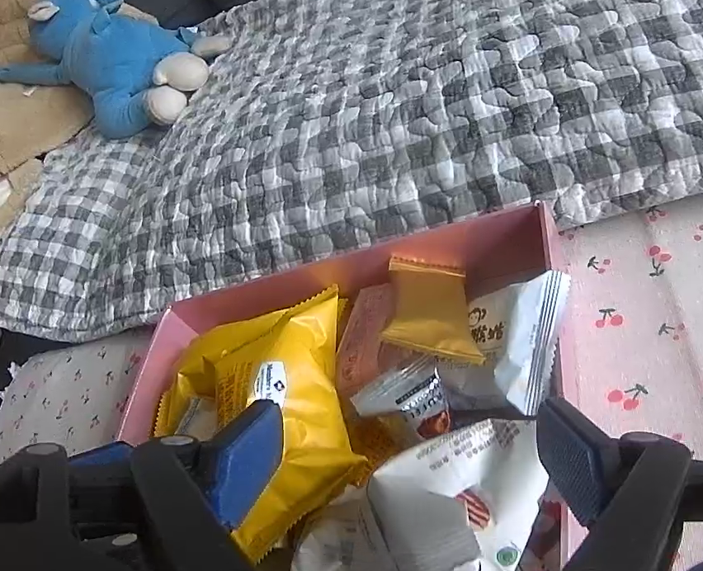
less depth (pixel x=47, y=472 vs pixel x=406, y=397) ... Pixel x=47, y=472
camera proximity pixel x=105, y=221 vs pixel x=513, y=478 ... Pixel x=513, y=478
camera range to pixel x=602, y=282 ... 29.3 cm
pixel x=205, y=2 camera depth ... 81.7 cm
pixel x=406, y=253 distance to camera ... 32.5 cm
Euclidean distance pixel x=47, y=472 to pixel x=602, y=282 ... 27.5 cm
